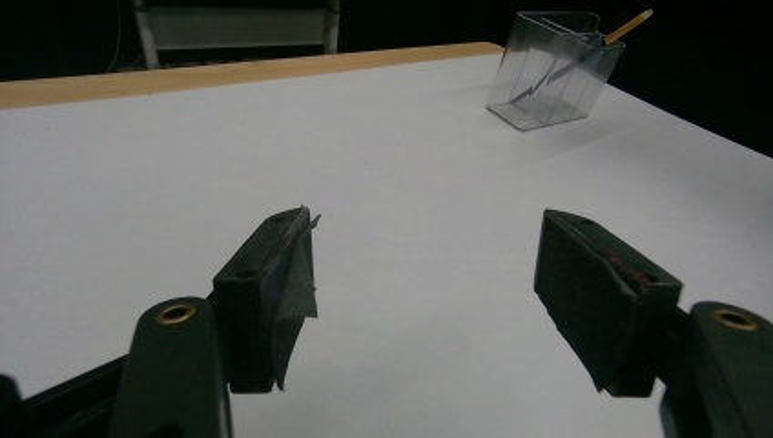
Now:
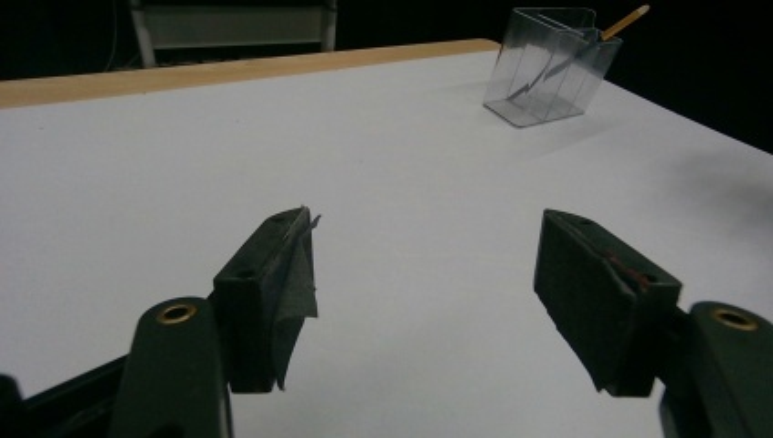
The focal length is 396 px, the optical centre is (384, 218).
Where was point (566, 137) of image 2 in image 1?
[569, 141]
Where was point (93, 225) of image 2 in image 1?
[100, 225]
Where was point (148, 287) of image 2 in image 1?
[154, 287]
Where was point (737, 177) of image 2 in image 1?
[740, 182]
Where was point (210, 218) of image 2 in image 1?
[215, 219]
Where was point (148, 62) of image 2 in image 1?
[151, 64]
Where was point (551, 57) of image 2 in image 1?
[555, 61]
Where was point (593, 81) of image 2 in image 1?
[596, 84]
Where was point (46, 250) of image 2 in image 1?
[53, 250]
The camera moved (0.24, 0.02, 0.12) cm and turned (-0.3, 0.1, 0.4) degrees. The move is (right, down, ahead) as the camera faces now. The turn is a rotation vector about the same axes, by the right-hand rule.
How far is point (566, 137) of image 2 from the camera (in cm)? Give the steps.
In image 1: (569, 141)
Lens distortion: small
Corrected for the turn = (569, 141) rotated by (0.3, -0.1, -0.4) degrees = (568, 138)
Disparity in x = 568 - 566 = 2 px, too small to triangulate
Estimated depth ≈ 42.1 cm
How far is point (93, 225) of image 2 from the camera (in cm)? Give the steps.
In image 1: (100, 225)
Lens distortion: small
Corrected for the turn = (100, 225) rotated by (0.3, -0.1, -0.4) degrees = (99, 225)
Disparity in x = 99 - 93 = 6 px, too small to triangulate
Estimated depth ≈ 23.0 cm
